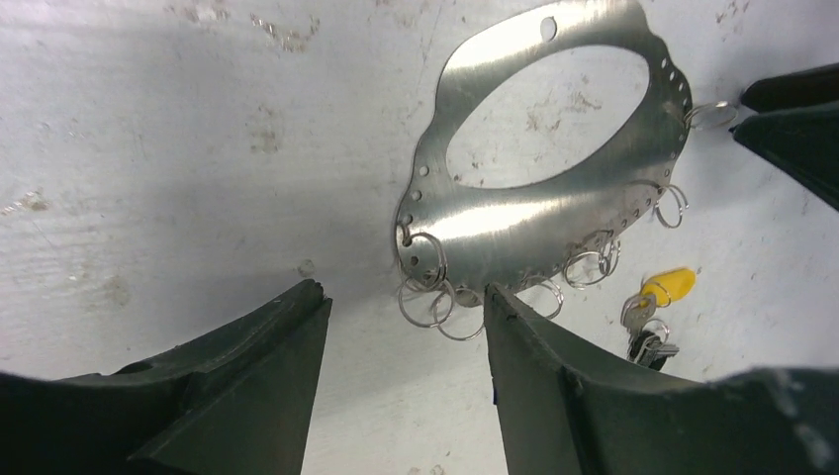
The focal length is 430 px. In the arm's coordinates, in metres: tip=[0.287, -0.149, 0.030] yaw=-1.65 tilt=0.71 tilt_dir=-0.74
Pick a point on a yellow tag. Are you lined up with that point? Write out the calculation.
Yellow tag: at (668, 284)
Where the gripper would land if lowered straight down: (377, 267)
Gap right in the picture: about 0.192 m
Gap up in the picture: about -0.047 m
Picture right, in the arm's axes = (cos(yaw), sin(yaw)) = (cos(-1.65), sin(-1.65)) = (-0.079, -0.997)
Picture up, in the arm's axes = (-sin(yaw), cos(yaw)) = (0.997, -0.079)
Move = gap right * picture right + gap up * picture up = 0.192 * (-0.079, -0.997) + (-0.047) * (0.997, -0.079) = (-0.062, -0.188) m
Goal = tip + move = (0.287, -0.149) + (-0.062, -0.188) = (0.225, -0.337) m
Distance to move = sqrt((-0.062)^2 + (-0.188)^2) = 0.198 m
Lined up (within 0.02 m)? 0.198 >= 0.02, so no
